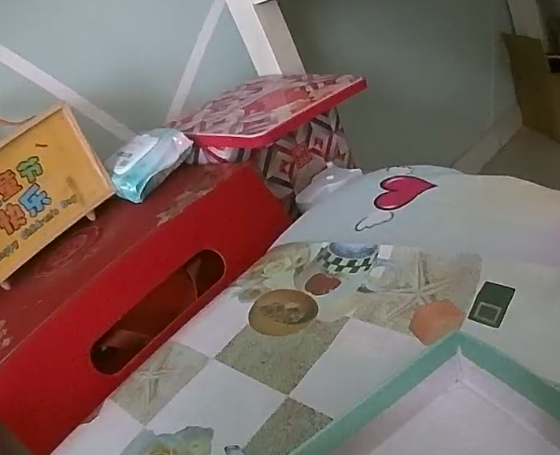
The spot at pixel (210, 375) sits 28.5 centimetres from the camera.
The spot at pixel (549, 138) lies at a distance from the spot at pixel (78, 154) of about 141.0 centimetres.
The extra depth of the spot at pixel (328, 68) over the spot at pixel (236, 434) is 65.6 centimetres.
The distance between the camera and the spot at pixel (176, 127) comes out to 59.6 centimetres.
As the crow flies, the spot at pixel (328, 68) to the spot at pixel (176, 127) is 41.1 centimetres.
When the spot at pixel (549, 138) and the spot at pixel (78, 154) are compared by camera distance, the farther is the spot at pixel (549, 138).
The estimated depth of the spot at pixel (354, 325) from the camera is 27.6 centimetres.
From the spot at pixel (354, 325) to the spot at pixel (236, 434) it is 9.3 centimetres.
